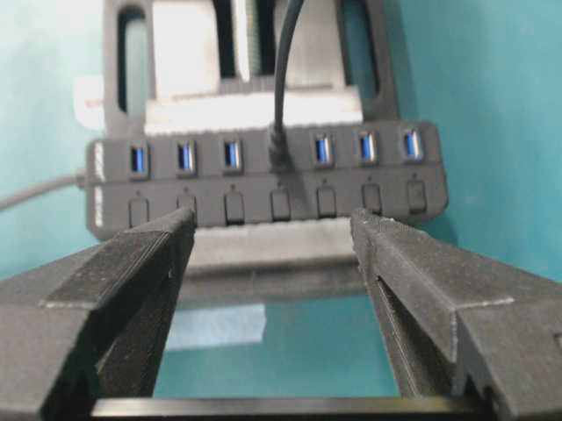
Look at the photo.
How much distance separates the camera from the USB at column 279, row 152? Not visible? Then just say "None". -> It's 250 millimetres away.
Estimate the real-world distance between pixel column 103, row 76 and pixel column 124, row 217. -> My estimate is 110 millimetres.
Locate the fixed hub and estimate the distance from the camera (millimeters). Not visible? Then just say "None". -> column 264, row 220, 253 millimetres
